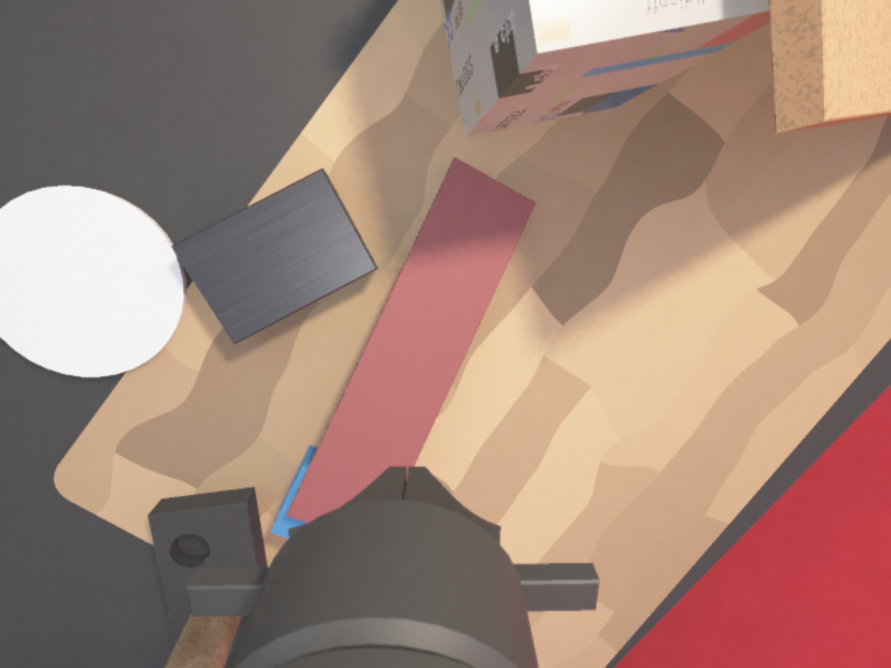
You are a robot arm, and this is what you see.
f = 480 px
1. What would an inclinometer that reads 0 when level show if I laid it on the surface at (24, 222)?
0°
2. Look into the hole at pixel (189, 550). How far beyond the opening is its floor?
1.0 cm
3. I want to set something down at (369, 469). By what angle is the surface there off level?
8°
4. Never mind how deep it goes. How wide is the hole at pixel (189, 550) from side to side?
1.9 cm
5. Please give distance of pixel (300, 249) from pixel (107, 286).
9.4 cm
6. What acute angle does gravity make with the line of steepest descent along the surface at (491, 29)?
0°
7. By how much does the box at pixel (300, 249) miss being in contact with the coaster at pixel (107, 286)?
0.6 cm
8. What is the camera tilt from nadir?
14°
